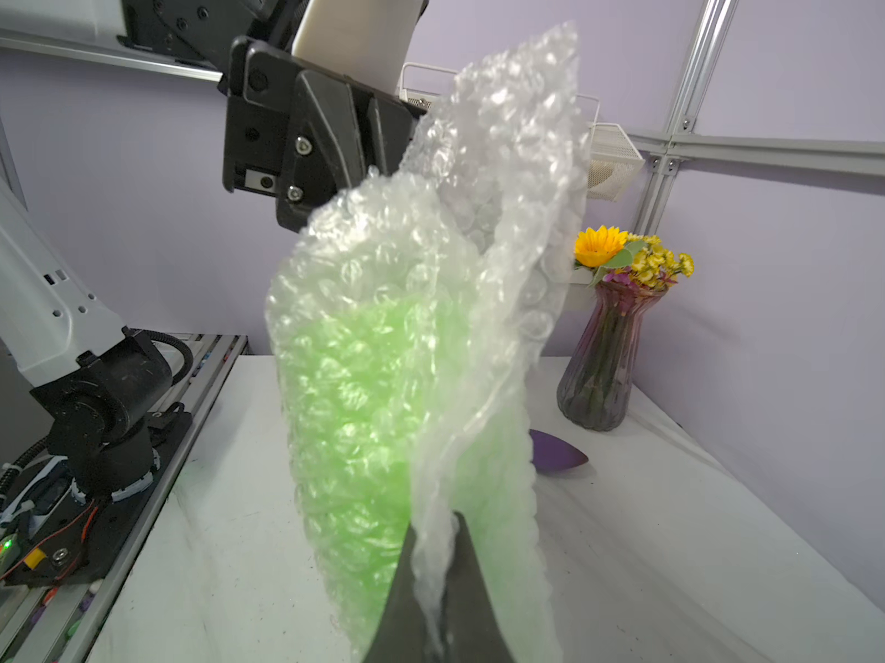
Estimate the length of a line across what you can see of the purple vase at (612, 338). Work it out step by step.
True size ≈ 21.2 cm
Opposite edges: (583, 427), (629, 287)
Size in the image = √((629 − 583)² + (427 − 287)²) = 147 px
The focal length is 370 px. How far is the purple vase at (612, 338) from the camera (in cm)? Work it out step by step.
Depth = focal length × true size / size in the image = 370 × 21.2 / 147 = 53.4 cm
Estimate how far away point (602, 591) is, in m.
0.354
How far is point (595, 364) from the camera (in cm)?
55.1
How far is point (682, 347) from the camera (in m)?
0.641
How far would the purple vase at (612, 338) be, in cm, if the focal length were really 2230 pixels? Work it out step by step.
Depth = focal length × true size / size in the image = 2230 × 21.2 / 147 = 321.6 cm
